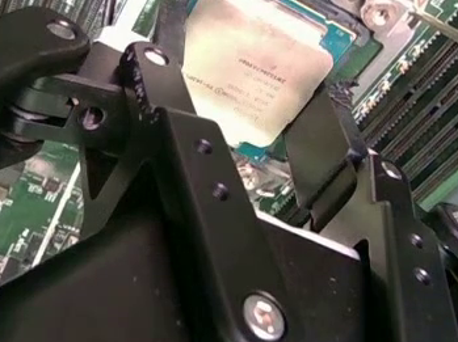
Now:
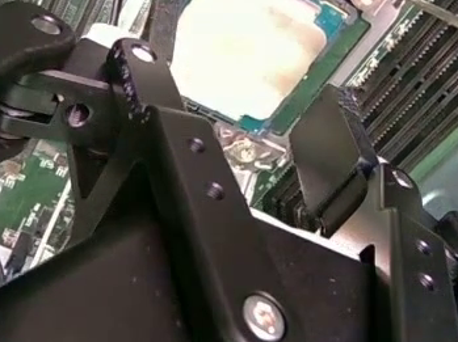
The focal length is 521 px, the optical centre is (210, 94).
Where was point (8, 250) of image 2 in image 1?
out of view
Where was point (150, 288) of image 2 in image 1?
on the gripper
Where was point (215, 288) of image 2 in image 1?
on the gripper
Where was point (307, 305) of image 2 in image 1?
on the gripper
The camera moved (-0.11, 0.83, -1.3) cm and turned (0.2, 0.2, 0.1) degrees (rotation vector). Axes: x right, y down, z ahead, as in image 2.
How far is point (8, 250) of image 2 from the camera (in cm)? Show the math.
In image 1: out of view, so can't triangulate
Estimated depth: about 22.9 cm
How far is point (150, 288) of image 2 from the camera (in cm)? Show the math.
In image 1: it moves with the camera, so can't triangulate
Estimated depth: about 6.5 cm
